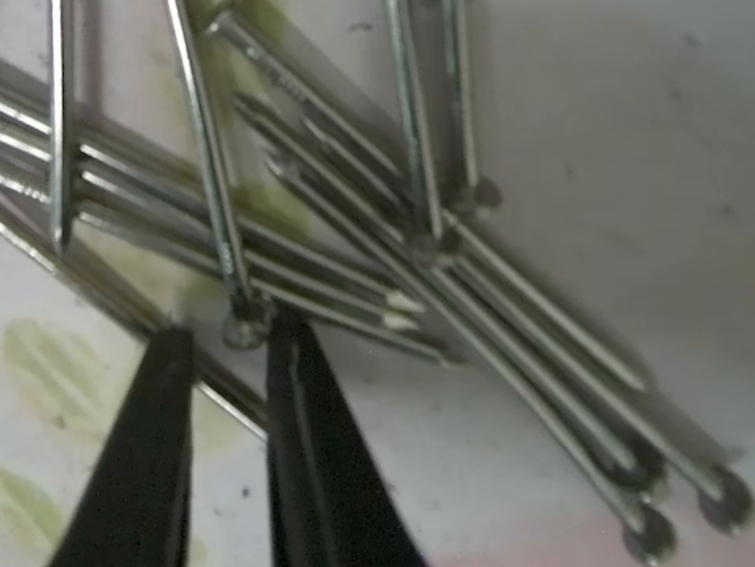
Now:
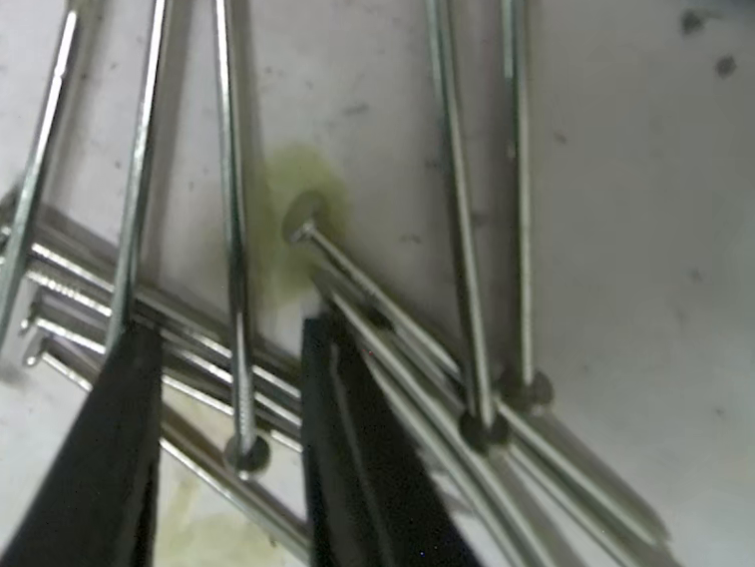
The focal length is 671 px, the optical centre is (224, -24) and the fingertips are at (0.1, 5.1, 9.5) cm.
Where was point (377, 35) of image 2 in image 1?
out of view
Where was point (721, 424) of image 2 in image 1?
[725, 225]
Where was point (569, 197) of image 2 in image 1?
out of view
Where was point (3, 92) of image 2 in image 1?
out of view
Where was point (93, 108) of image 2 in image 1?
out of view
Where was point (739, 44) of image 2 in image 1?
out of view
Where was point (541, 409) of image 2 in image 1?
[489, 213]
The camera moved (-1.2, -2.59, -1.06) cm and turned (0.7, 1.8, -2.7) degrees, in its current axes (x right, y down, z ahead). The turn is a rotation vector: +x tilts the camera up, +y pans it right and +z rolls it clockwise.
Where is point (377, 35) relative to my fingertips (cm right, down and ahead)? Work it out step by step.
In image 1: out of view, so can't triangulate
Estimated depth ~ 8.3 cm
Right of the camera = (x - centre x) * depth / focal length = (377 - 224) * 8.3 / 671 = 1.9 cm
Down from the camera = (y - centre y) * depth / focal length = (35 - (-24)) * 8.3 / 671 = 0.7 cm
From the fingertips = (right, down, depth) - fingertips = (1.9, 0.7, 8.3) - (0.1, 5.1, 9.5) = (1.8, -4.4, -1.2) cm
Between the fingers? no
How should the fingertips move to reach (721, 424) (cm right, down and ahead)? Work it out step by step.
In image 1: (725, 225)
Lens distortion: small, but non-square pixels can throw off triangulation
Estimated depth ~ 9.2 cm
Right of the camera ~ 6.8 cm
Down from the camera ~ 5.7 cm
From the fingertips = (right, down, depth) - fingertips = (6.8, 5.7, 9.2) - (0.1, 5.1, 9.5) = (6.7, 0.6, -0.3) cm
Between the fingers? no
